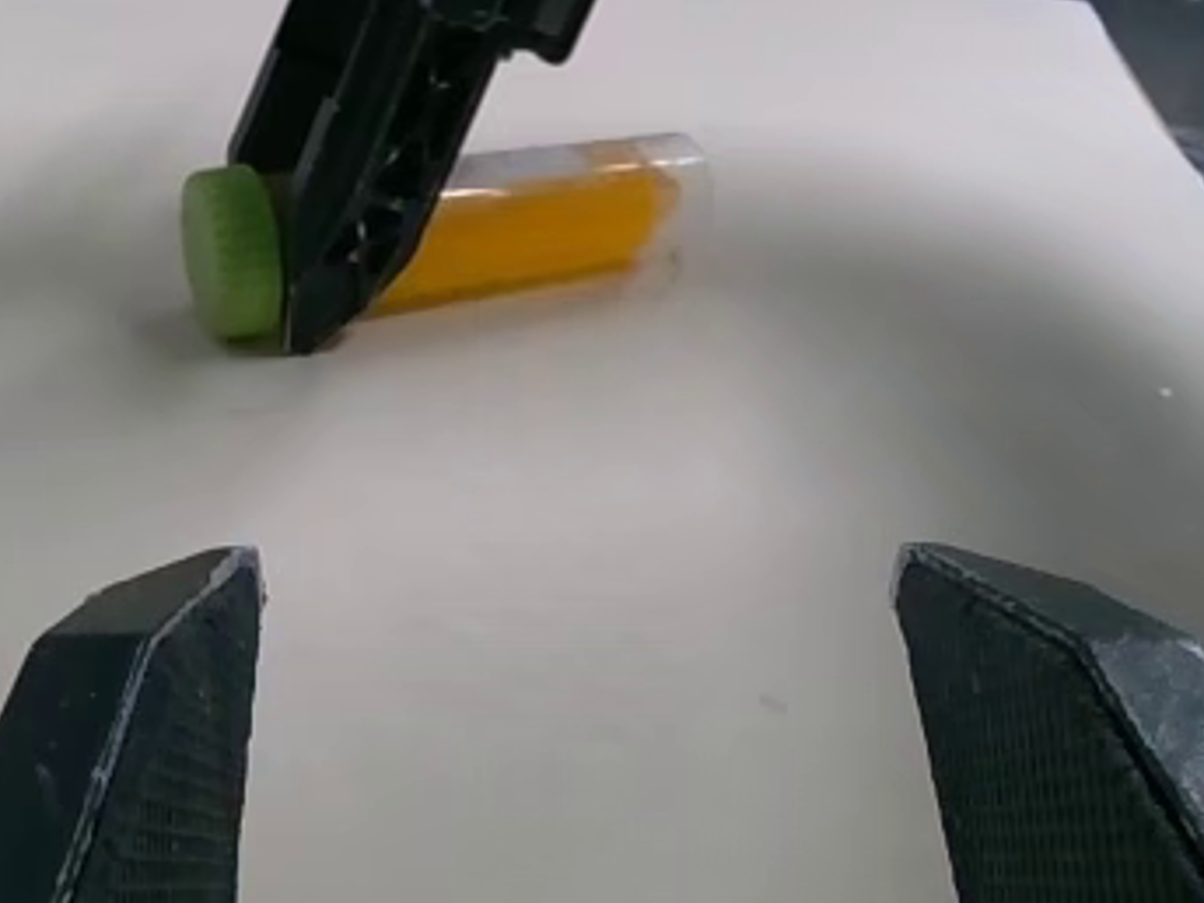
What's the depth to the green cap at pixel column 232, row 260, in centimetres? 26.0 centimetres
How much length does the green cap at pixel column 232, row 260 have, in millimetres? 35 millimetres
